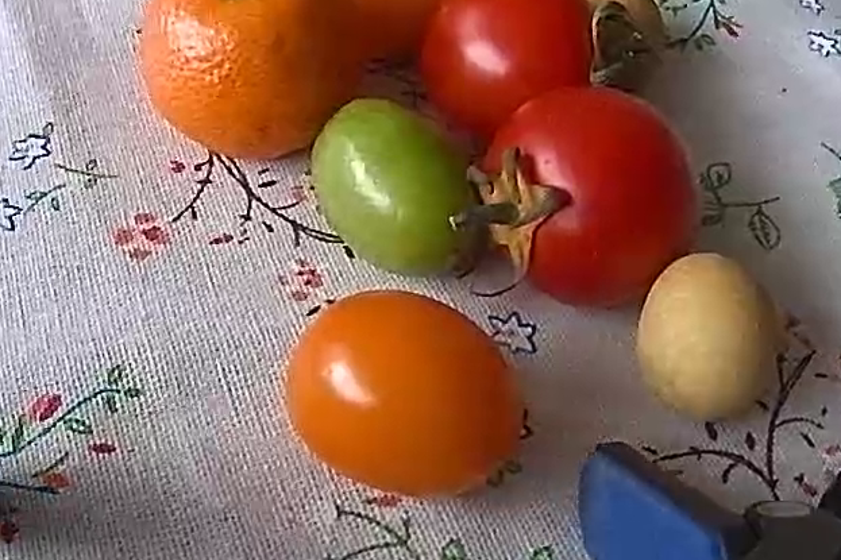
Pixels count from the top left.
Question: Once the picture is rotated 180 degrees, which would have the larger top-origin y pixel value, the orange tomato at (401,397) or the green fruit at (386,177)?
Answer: The green fruit.

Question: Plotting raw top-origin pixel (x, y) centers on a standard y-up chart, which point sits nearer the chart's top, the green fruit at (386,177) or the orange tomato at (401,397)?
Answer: The orange tomato.

